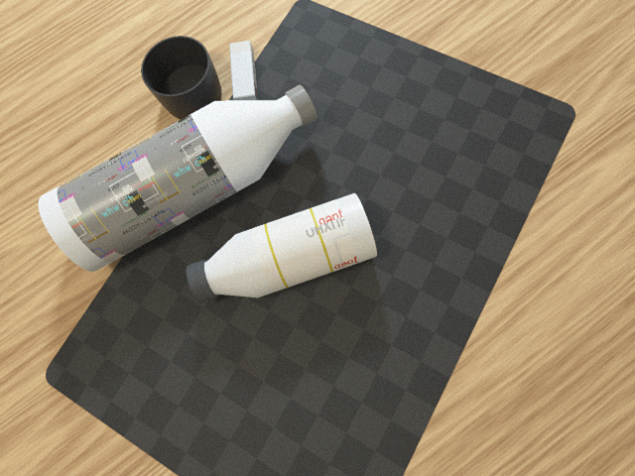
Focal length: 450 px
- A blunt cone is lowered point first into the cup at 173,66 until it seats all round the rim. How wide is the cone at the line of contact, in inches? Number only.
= 2.2
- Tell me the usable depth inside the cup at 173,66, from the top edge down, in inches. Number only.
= 1.4
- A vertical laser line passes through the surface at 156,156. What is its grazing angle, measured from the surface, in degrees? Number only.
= 89
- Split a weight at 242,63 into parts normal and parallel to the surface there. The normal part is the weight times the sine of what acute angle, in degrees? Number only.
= 90
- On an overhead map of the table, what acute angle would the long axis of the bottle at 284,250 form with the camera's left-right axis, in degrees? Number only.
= 19
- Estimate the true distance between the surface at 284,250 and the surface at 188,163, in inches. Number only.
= 3.7
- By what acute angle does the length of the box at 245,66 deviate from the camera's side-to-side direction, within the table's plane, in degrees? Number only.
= 83
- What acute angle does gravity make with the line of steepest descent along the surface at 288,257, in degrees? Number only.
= 65
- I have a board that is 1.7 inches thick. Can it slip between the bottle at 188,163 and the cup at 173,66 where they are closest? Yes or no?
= No
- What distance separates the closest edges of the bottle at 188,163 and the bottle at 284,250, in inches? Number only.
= 1.3
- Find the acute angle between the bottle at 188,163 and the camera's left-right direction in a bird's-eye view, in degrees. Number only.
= 30
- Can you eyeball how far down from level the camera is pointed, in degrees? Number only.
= 73
